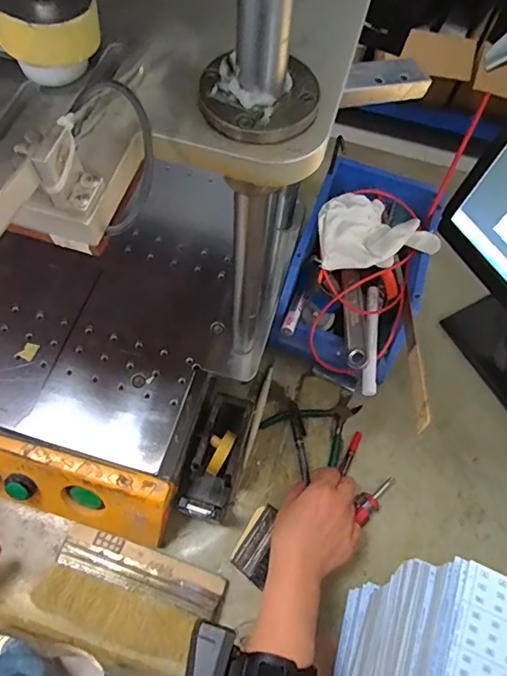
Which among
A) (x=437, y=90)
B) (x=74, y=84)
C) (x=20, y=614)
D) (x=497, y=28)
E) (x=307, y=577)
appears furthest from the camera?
(x=437, y=90)

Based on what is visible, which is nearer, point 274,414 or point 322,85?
point 322,85

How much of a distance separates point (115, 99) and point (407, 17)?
75.32 inches

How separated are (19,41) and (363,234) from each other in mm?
412

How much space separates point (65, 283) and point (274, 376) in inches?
10.87

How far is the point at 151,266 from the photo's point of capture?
1.858ft

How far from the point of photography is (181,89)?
9.39 inches

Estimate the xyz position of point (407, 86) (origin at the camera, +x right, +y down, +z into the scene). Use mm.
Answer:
(119, -194, 361)

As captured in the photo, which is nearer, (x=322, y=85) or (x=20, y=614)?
(x=322, y=85)

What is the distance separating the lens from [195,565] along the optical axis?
516mm

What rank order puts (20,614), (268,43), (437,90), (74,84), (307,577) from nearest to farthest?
(268,43), (74,84), (307,577), (20,614), (437,90)

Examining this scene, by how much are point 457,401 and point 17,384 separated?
0.523m

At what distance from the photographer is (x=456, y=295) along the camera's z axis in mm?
670

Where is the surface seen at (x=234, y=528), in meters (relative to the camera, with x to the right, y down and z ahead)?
(-0.021, 0.217, 0.534)

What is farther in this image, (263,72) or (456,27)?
(456,27)

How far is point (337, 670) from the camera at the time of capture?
46.7cm

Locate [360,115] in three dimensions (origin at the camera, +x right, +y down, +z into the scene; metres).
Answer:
(0.395, -0.820, 1.729)

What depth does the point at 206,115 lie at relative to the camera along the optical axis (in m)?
0.230

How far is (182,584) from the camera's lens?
1.609 feet

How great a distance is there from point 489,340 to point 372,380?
309mm

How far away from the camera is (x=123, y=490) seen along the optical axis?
460 mm

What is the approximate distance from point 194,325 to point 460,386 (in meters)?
0.349

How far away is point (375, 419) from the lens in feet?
1.933
